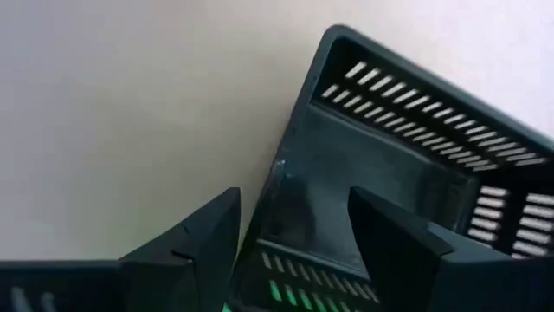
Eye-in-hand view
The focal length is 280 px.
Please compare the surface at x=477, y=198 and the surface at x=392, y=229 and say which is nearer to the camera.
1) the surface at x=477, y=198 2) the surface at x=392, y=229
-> 2)
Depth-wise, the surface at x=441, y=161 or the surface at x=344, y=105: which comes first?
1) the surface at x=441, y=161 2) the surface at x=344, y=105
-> 2)
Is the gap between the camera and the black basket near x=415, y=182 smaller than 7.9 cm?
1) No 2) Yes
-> 1)
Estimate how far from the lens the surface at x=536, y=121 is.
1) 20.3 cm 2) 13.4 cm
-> 1)
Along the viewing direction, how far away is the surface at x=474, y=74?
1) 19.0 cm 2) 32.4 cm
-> 1)
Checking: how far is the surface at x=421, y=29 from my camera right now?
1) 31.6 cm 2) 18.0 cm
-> 2)
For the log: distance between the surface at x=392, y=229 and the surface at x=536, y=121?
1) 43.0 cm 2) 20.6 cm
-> 2)
